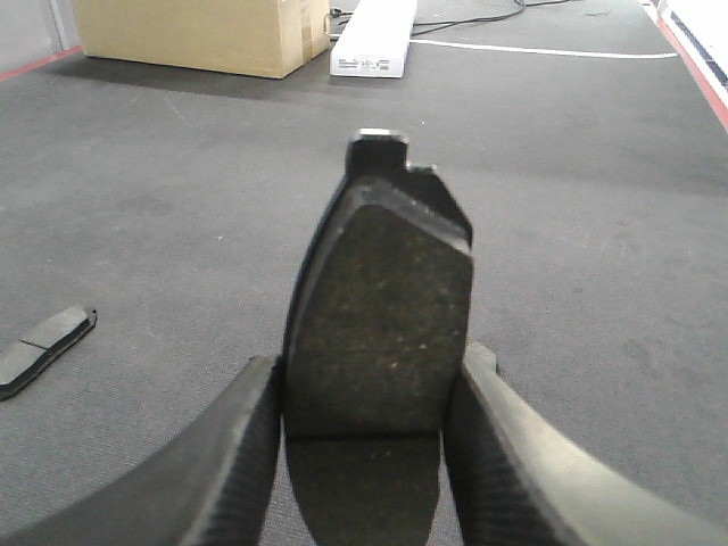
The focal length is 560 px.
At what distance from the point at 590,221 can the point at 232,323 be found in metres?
0.417

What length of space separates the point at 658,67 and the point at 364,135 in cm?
121.3

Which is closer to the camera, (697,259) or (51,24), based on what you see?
(697,259)

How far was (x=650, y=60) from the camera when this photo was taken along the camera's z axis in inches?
45.70

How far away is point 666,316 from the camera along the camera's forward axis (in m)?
0.507

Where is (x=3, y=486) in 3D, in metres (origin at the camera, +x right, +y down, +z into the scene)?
(-0.236, 0.153, 0.372)

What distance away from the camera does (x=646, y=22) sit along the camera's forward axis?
1.455 meters

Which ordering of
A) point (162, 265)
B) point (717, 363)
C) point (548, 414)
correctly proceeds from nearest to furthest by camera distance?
point (548, 414), point (717, 363), point (162, 265)

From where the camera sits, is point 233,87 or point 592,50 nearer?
point 233,87

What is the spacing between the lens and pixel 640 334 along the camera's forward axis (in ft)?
1.600

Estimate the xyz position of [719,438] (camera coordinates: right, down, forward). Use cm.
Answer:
(25.2, 13.0, 39.9)

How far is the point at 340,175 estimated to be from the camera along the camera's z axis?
722 mm

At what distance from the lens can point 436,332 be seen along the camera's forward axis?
0.120m

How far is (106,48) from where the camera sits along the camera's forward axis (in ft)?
3.805

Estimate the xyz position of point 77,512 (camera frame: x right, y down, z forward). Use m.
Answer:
(-0.034, 0.031, 0.068)

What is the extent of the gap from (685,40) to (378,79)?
77.0 centimetres

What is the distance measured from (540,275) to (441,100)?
0.515m

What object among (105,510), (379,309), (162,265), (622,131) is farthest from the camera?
(622,131)

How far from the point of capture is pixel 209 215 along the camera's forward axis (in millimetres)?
656

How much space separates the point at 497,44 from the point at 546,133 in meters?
0.522

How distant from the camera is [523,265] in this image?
0.574m

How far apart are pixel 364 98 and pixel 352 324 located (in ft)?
3.024

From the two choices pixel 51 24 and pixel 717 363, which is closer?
pixel 717 363
